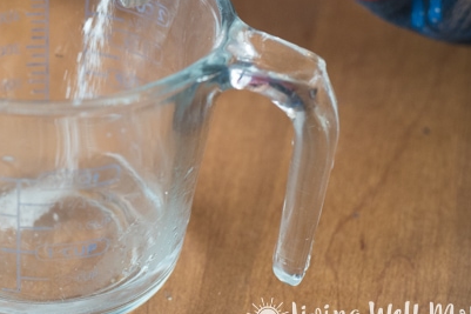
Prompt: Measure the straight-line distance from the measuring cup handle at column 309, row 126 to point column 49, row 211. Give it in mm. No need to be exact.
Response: 109 mm

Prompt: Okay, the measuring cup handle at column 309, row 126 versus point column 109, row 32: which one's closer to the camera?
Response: the measuring cup handle at column 309, row 126

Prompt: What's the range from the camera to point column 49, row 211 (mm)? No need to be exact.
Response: 560 mm

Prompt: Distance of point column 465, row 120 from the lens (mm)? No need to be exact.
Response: 654 mm

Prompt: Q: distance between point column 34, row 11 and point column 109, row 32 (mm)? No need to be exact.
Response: 33 mm

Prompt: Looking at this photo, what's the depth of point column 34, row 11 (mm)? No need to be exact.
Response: 616 mm

